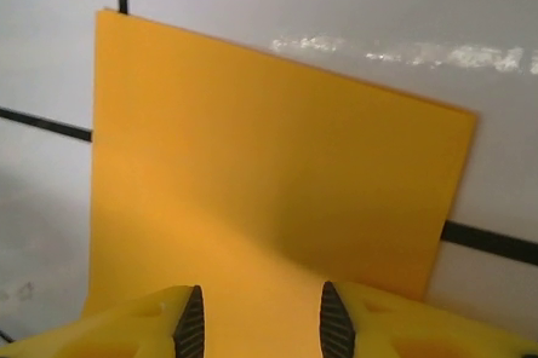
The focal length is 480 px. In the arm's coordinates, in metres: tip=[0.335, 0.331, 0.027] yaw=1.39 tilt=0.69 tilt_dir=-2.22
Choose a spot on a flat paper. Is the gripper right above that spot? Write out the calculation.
Flat paper: at (265, 186)
Spot straight below the gripper: (298, 282)
Error right in the image ≈ -0.008 m
Error up in the image ≈ 0.020 m
Image right, in the arm's axes = (cos(yaw), sin(yaw)) = (cos(1.39), sin(1.39)) = (0.180, 0.984)
Image up, in the arm's axes = (-sin(yaw), cos(yaw)) = (-0.984, 0.180)
Move = error right × image right + error up × image up = -0.008 × (0.180, 0.984) + 0.020 × (-0.984, 0.180) = (-0.021, -0.004) m
Goal = tip + move = (0.335, 0.331) + (-0.021, -0.004) = (0.314, 0.327) m
Distance to move = √((-0.021)² + (-0.004)²) = 0.021 m
Lined up (within 0.02 m)? 0.021 ≥ 0.02, so no
